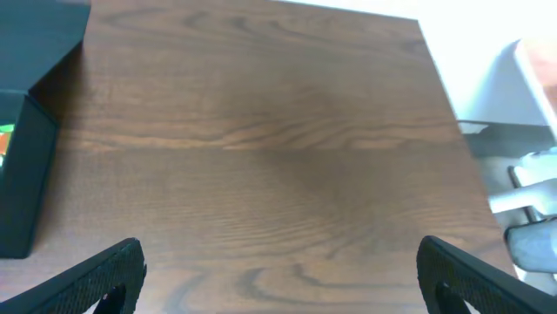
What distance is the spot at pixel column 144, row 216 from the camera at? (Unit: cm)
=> 38.3 cm
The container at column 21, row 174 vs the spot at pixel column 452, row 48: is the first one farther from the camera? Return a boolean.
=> false
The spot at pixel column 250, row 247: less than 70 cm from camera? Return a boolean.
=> true
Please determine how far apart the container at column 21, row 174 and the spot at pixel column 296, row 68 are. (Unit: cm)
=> 44.2 cm
